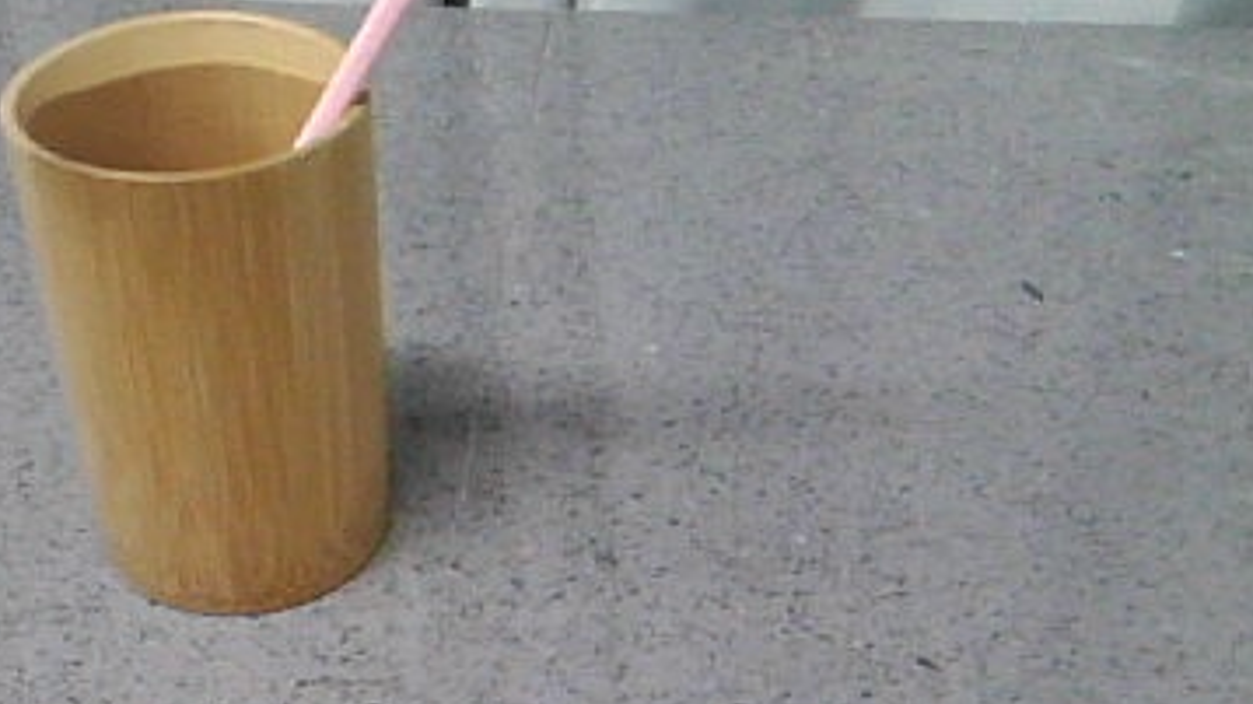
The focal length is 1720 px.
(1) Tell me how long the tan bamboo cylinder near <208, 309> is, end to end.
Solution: 14.6 cm
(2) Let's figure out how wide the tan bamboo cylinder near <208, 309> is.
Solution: 7.5 cm
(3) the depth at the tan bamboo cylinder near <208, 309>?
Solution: 37.5 cm
